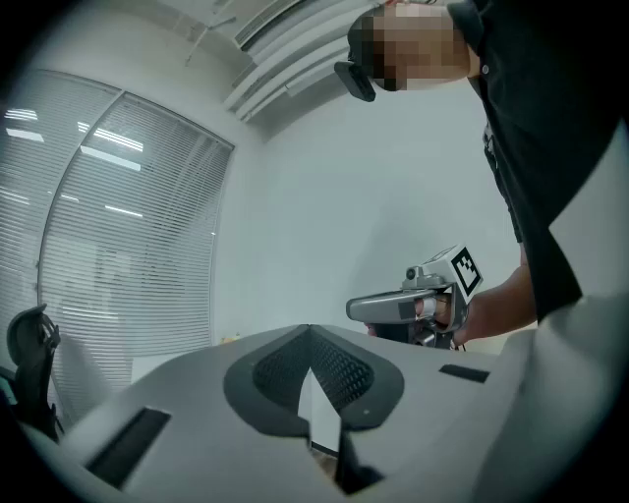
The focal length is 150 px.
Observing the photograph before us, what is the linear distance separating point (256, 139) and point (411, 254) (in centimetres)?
181.0

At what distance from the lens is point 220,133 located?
0.99m

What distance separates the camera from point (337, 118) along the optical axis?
2.833 feet

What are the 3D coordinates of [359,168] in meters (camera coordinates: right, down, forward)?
(0.243, -0.455, 0.721)

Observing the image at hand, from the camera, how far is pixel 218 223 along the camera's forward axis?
1.00m

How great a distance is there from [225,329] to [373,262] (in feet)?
3.53

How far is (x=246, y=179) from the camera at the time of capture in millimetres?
1218

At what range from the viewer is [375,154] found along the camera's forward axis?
68.2 cm

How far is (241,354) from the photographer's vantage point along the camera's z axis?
6.1cm

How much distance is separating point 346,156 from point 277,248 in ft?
2.29

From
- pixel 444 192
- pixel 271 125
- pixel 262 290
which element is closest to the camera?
pixel 444 192

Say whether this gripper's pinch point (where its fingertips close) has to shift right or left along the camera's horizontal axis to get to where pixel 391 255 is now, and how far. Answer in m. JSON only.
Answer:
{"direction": "right", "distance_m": 0.320}

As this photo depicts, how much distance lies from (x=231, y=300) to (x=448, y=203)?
4.601 feet

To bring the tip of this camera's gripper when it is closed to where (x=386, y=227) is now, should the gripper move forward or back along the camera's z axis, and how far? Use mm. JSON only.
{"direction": "forward", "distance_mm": 505}

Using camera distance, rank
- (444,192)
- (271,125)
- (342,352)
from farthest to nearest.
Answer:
(271,125) → (444,192) → (342,352)

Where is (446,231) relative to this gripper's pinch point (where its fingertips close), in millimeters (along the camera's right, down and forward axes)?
(526, -138, 368)

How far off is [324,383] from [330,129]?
1.26 m

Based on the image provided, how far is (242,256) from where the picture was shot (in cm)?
107.4

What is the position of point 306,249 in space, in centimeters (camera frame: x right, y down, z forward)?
(-4.4, -1.8, 81.2)

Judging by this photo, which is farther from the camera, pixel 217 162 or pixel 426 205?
pixel 217 162

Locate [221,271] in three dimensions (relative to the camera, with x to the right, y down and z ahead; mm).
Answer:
(-676, 141, 977)

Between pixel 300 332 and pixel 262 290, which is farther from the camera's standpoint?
pixel 262 290

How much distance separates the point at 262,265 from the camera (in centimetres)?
97.3

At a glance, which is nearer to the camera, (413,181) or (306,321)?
(413,181)

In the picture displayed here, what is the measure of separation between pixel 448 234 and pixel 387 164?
17.44 inches

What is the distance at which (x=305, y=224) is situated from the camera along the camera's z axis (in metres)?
0.84

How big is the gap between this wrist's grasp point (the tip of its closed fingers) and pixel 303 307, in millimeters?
700
